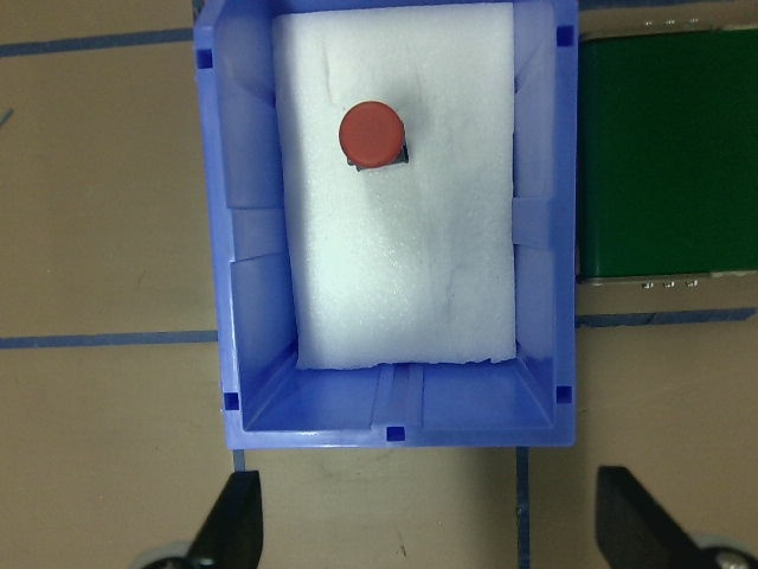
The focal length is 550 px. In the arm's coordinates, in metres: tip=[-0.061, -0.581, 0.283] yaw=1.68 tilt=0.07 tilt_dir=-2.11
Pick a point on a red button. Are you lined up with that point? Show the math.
Red button: at (372, 133)
Spot straight below the gripper: (419, 337)
Error right in the picture ≈ -0.025 m
Error up in the picture ≈ 0.135 m
Picture right, in the arm's axes = (cos(yaw), sin(yaw)) = (cos(1.68), sin(1.68)) = (-0.109, 0.994)
Picture up, in the arm's axes = (-sin(yaw), cos(yaw)) = (-0.994, -0.109)
Move = error right · picture right + error up · picture up = -0.025 · (-0.109, 0.994) + 0.135 · (-0.994, -0.109) = (-0.131, -0.040) m
New position = tip + move = (-0.061, -0.581) + (-0.131, -0.040) = (-0.192, -0.621) m
Distance to move = √((-0.131)² + (-0.040)²) = 0.137 m
Lined up (within 0.02 m)? 0.137 ≥ 0.02, so no
